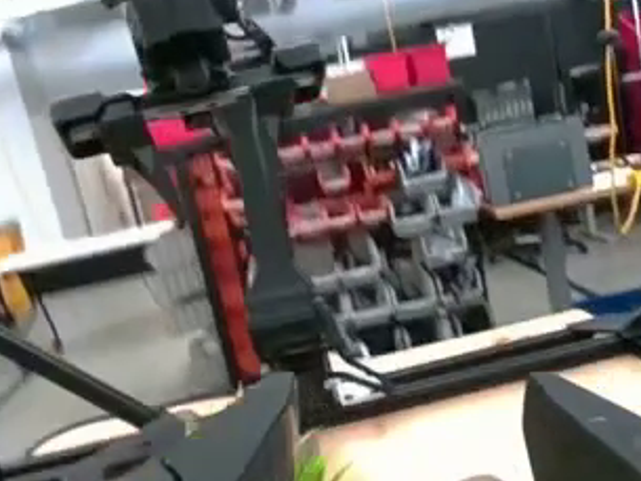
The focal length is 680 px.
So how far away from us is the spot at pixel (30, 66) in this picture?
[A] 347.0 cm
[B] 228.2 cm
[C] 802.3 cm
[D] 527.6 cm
D

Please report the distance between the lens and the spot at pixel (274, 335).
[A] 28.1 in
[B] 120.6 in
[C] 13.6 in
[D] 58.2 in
A

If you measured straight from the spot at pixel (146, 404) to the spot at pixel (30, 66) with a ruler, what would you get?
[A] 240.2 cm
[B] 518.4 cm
B

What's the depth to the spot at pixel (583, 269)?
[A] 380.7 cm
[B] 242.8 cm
A

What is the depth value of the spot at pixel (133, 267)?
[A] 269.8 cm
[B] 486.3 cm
B

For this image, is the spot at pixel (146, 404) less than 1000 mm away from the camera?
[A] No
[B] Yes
B

